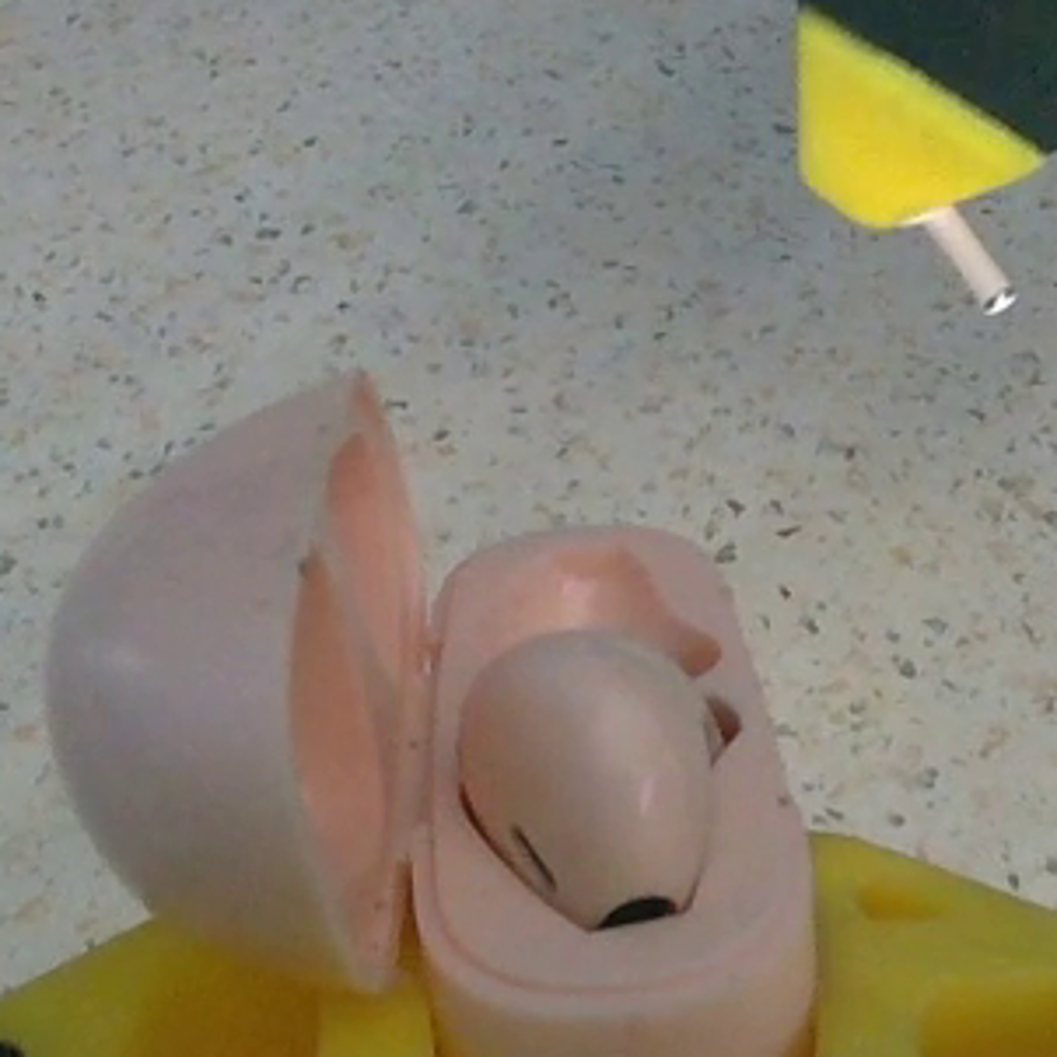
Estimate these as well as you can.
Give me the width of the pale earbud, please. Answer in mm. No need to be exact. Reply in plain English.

13 millimeters, roughly.

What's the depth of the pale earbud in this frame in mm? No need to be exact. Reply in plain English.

65 millimeters.

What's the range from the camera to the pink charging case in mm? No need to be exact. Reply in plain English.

It's about 58 millimeters away.

